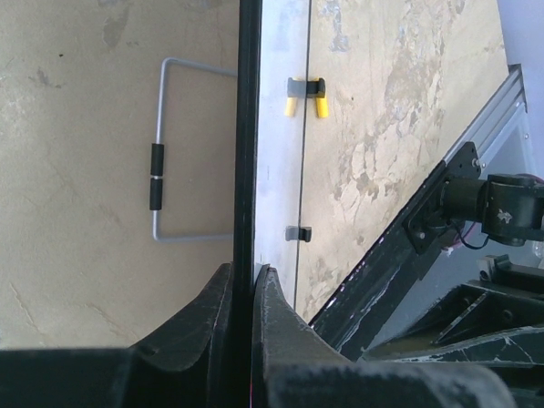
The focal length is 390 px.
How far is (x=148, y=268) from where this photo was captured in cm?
33.9

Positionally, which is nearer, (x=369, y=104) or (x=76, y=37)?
(x=76, y=37)

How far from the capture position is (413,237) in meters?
0.57

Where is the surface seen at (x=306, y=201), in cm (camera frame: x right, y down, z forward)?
(3.9, -0.3, 44.2)

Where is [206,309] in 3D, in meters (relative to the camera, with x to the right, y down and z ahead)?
(-0.017, 0.026, 0.098)

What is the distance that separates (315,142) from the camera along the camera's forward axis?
436mm

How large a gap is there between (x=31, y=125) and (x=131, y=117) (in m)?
0.07

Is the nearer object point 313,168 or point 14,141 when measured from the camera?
point 14,141

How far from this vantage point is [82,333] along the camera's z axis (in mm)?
313

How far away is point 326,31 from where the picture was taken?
1.377ft

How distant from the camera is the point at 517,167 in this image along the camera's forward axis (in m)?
0.75

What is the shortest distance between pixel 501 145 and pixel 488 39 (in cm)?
18.4

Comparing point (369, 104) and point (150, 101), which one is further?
point (369, 104)

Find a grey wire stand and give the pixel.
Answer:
(157, 160)

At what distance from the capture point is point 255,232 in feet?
0.37

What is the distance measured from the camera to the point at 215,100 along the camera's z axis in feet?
1.16

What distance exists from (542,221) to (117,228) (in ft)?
1.56

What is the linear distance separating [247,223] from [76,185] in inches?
9.09
